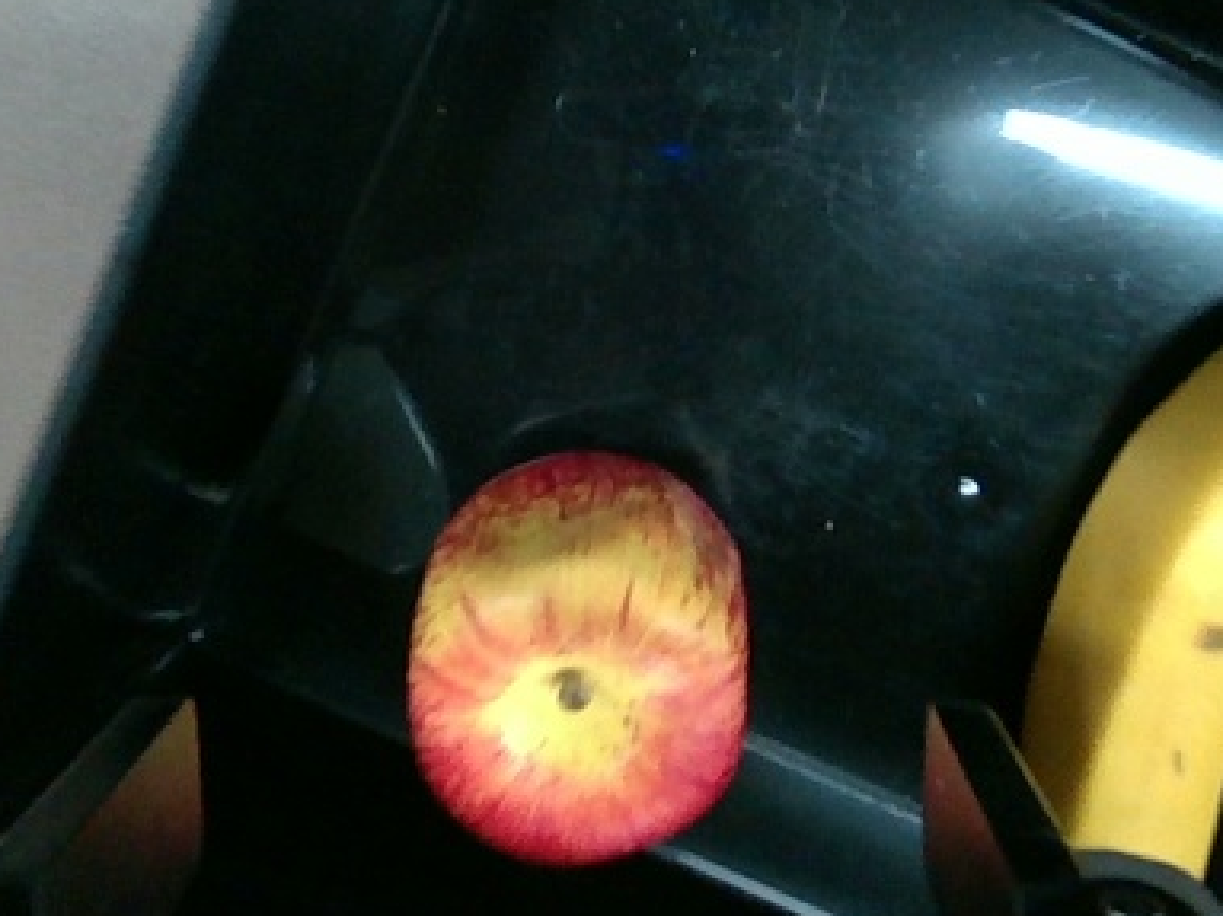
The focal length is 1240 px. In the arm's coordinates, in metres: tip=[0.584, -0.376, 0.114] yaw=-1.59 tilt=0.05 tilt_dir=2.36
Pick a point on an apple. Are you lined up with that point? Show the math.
Apple: pixel (579, 655)
Going straight down, the gripper lands at: (592, 613)
Gap right in the picture ≈ -0.003 m
Gap up in the picture ≈ -0.008 m
Picture right, in the arm's axes = (cos(yaw), sin(yaw)) = (cos(-1.59), sin(-1.59)) = (-0.019, -1.000)
Picture up, in the arm's axes = (-sin(yaw), cos(yaw)) = (1.000, -0.019)
Move = gap right · picture right + gap up · picture up = -0.003 · (-0.019, -1.000) + (-0.008) · (1.000, -0.019) = (-0.008, 0.003) m
New position = tip + move = (0.584, -0.376) + (-0.008, 0.003) = (0.576, -0.373) m
Length of the move = √((-0.008)² + 0.003²) = 0.009 m
Lined up (within 0.02 m)? 0.009 < 0.02, so yes
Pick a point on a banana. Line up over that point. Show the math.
Banana: pixel (1202, 582)
Going straight down, the gripper lands at: (592, 613)
Gap right in the picture ≈ 0.116 m
Gap up in the picture ≈ -0.004 m
Picture right, in the arm's axes = (cos(yaw), sin(yaw)) = (cos(-1.59), sin(-1.59)) = (-0.019, -1.000)
Picture up, in the arm's axes = (-sin(yaw), cos(yaw)) = (1.000, -0.019)
Move = gap right · picture right + gap up · picture up = 0.116 · (-0.019, -1.000) + (-0.004) · (1.000, -0.019) = (-0.006, -0.116) m
New position = tip + move = (0.584, -0.376) + (-0.006, -0.116) = (0.578, -0.492) m
Length of the move = √((-0.006)² + (-0.116)²) = 0.116 m
Lined up already (within 0.02 m)? 0.116 ≥ 0.02, so no
